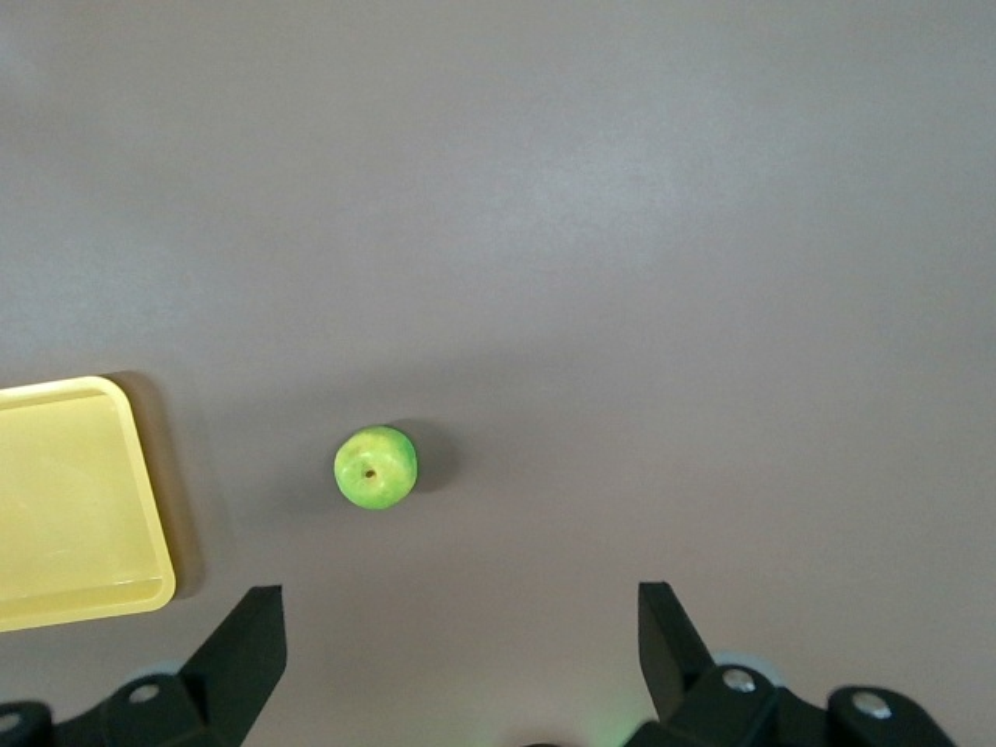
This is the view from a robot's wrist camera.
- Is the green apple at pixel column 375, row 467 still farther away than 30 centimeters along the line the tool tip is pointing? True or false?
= true
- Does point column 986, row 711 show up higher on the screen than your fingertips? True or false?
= false
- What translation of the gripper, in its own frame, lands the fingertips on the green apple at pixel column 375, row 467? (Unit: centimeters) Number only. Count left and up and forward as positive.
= (+10.5, -7.5, +40.5)
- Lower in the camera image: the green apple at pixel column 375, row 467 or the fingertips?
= the fingertips
